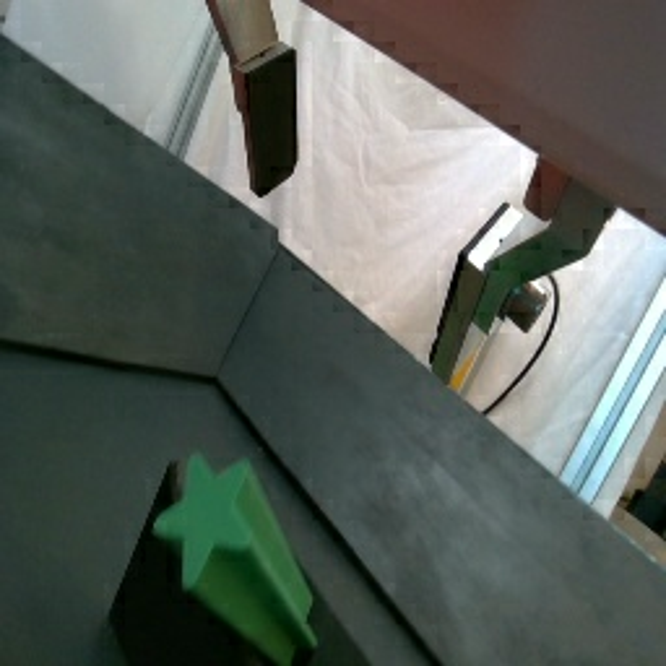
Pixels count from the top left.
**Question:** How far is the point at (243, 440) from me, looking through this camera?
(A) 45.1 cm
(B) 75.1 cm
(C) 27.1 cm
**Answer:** (A) 45.1 cm

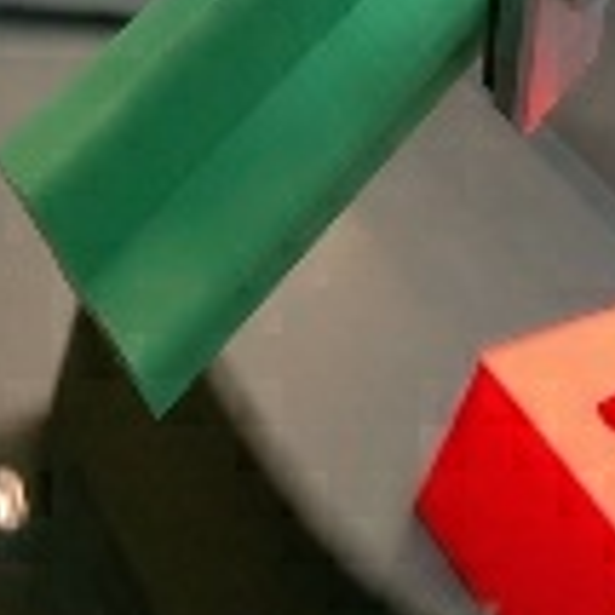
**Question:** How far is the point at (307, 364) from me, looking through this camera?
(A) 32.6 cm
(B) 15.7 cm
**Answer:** (A) 32.6 cm

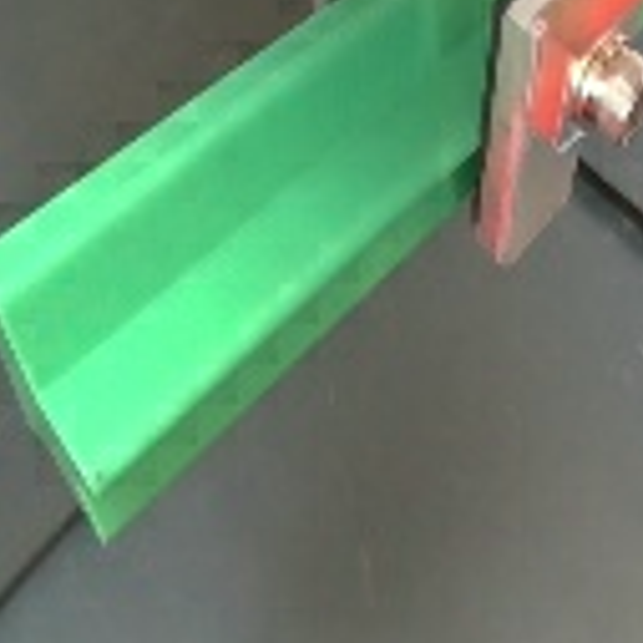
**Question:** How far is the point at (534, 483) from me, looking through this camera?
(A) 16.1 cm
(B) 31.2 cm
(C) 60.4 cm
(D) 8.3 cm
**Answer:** (B) 31.2 cm

